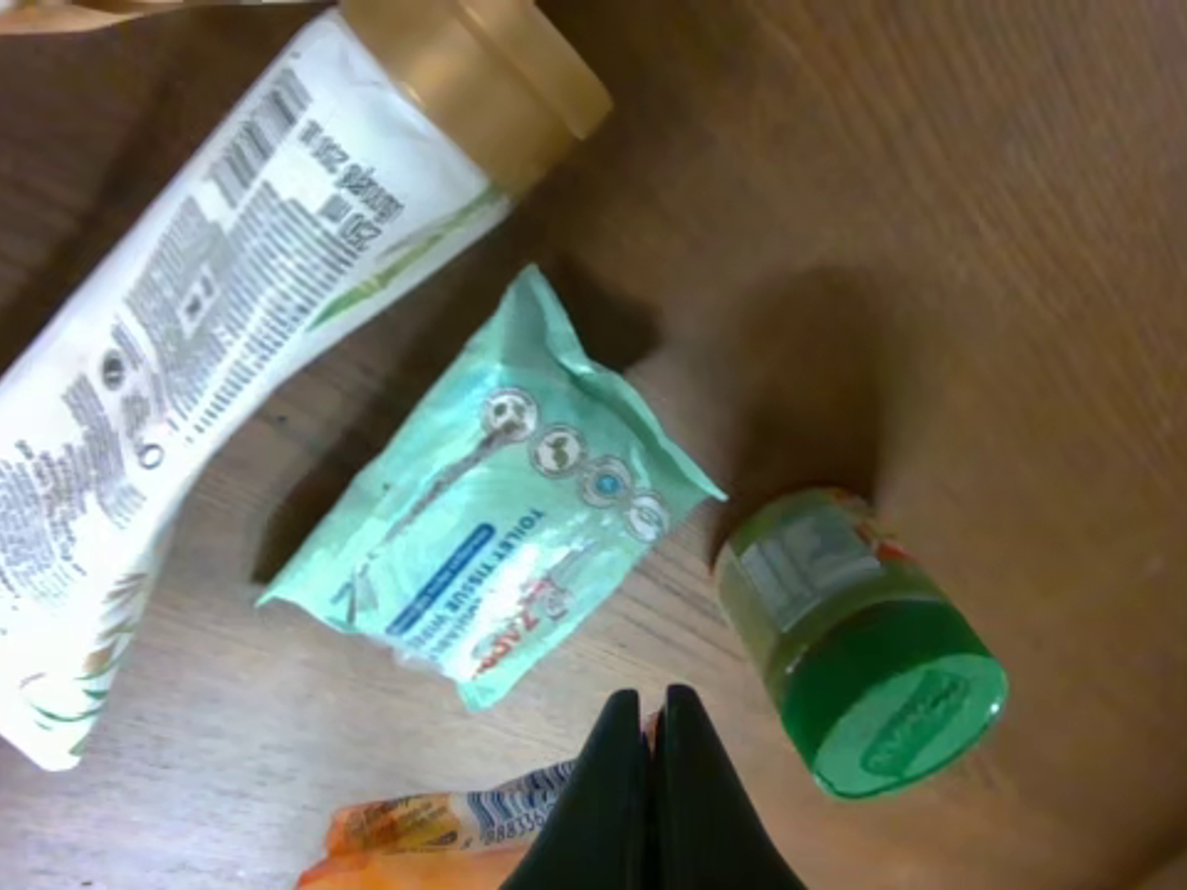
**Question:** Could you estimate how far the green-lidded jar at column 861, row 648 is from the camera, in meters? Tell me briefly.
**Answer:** The camera sees the green-lidded jar at column 861, row 648 at a depth of 0.231m.

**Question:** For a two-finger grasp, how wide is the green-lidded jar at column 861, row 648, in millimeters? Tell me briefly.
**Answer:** The real width of the green-lidded jar at column 861, row 648 is roughly 61mm.

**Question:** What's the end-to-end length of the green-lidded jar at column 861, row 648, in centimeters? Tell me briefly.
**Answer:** Physically, the green-lidded jar at column 861, row 648 is about 10.3cm in length.

